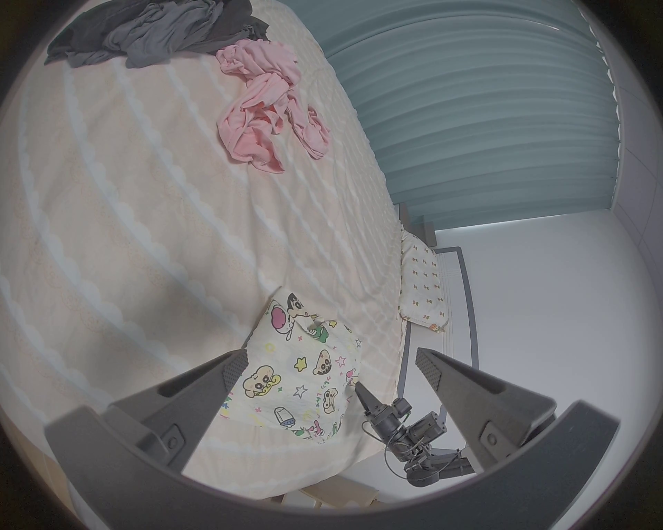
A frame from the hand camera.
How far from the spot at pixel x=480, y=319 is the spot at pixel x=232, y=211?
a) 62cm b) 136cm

b)

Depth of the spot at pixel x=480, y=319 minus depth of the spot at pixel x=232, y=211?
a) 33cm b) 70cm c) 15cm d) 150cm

b)

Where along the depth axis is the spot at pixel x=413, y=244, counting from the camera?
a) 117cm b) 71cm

a)

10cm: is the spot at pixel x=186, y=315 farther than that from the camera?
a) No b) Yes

b)

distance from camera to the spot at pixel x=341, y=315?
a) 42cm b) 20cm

a)

